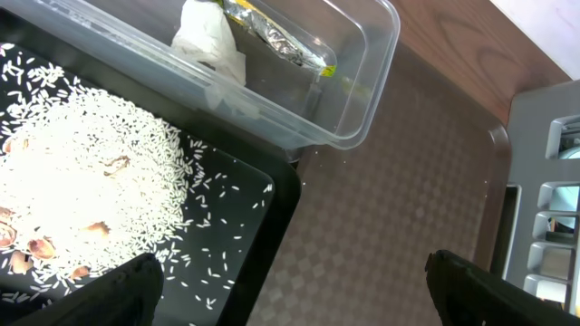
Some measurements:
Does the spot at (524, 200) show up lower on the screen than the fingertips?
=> no
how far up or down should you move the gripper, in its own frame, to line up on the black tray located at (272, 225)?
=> 10.6 cm down
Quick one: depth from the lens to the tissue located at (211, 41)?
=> 24.9 cm
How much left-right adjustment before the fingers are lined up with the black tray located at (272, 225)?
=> 1.9 cm left
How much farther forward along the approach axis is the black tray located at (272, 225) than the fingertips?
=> 15.7 cm
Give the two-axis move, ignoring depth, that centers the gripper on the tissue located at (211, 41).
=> 6.8 cm left and 5.6 cm up
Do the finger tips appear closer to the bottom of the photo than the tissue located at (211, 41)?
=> yes
